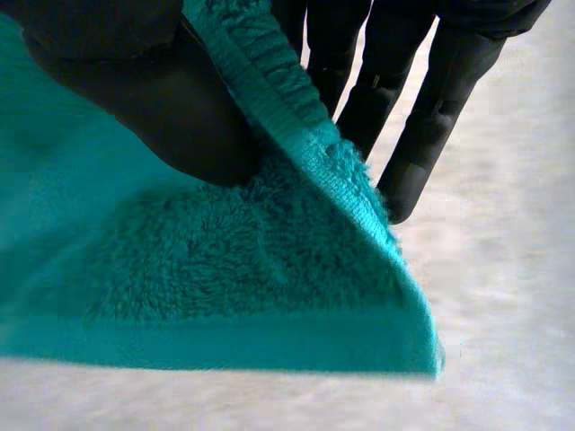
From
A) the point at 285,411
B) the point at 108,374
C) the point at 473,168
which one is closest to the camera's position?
the point at 108,374

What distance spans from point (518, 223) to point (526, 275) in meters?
0.123

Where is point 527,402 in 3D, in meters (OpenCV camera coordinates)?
(0.561, 0.439, 0.808)

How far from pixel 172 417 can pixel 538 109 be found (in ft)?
3.214

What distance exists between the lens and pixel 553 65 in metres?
0.822

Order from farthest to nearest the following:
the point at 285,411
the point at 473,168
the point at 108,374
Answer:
1. the point at 473,168
2. the point at 285,411
3. the point at 108,374

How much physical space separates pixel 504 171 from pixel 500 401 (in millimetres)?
514

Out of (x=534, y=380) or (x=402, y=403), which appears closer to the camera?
(x=402, y=403)

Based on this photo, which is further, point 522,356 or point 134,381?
point 522,356

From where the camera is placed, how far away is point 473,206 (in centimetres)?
74.7

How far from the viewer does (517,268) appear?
793 millimetres

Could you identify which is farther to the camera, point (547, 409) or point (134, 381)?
point (547, 409)

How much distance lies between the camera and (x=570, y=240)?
0.851m

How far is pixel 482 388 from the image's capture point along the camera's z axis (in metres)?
0.762

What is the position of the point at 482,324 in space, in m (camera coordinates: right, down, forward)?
(0.427, 0.242, 0.759)

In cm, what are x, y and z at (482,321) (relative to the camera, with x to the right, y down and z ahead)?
(42.7, 23.6, 75.9)

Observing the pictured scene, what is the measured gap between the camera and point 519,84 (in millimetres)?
788

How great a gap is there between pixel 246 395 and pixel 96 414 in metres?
0.224

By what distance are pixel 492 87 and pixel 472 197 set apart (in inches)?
9.66

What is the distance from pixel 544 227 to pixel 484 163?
0.768ft

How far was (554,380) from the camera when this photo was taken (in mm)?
838

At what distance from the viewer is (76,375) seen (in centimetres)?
50.2

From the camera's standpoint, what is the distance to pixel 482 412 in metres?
0.762
